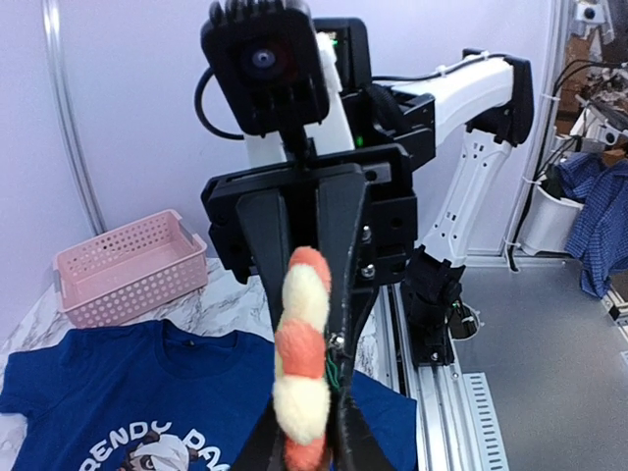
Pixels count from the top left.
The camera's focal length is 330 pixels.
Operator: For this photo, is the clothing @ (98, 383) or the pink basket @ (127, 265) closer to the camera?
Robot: the clothing
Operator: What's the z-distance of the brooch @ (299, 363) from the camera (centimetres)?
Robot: 6.4 cm
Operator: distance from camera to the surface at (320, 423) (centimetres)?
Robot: 6.0 cm
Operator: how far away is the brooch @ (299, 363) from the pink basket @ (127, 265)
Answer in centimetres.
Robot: 73.2 cm
